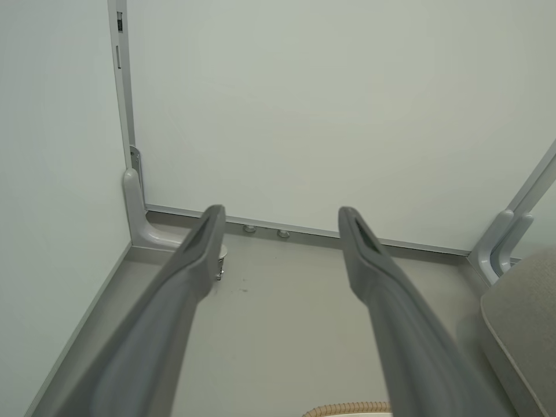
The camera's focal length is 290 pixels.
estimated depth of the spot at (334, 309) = 26.3 in
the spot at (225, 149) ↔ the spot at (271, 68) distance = 7.8 in
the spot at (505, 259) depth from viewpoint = 31.8 in
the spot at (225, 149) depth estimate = 24.7 in
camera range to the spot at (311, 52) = 20.4 in
